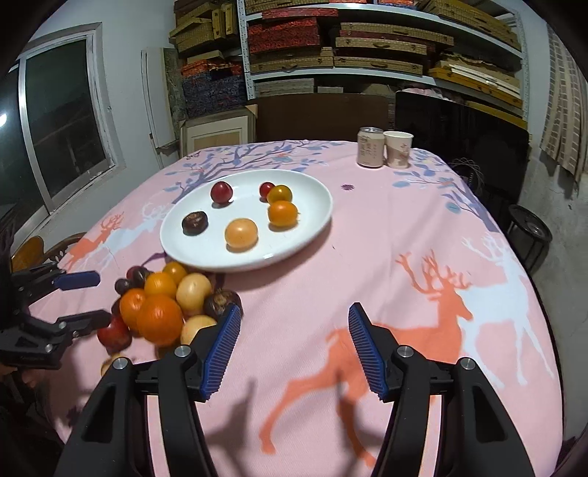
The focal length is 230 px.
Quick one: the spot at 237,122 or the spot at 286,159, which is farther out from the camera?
spot at 237,122
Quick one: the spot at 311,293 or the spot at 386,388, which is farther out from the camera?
spot at 311,293
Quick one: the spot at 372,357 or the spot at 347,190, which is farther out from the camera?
spot at 347,190
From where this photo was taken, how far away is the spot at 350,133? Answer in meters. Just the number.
1.212
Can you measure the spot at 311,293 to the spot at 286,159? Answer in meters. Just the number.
0.423
